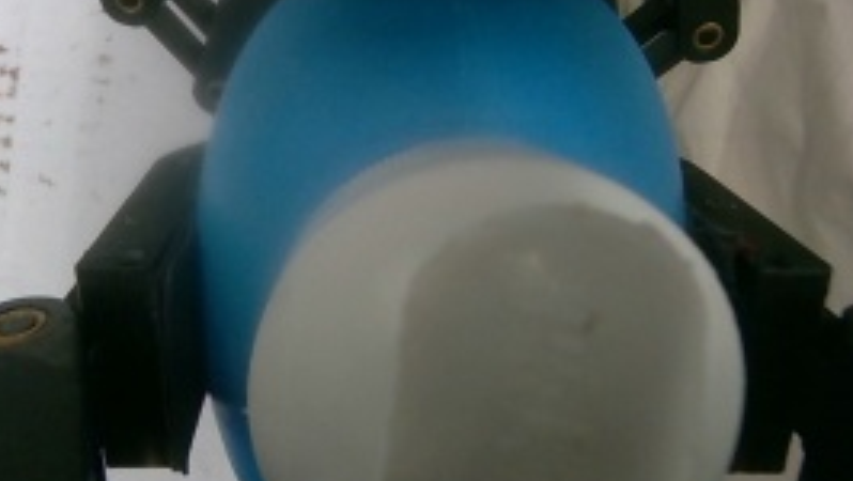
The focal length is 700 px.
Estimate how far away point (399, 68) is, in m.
0.08
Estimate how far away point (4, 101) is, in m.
0.32
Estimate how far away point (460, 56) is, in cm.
7.7
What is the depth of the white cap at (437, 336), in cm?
6.0
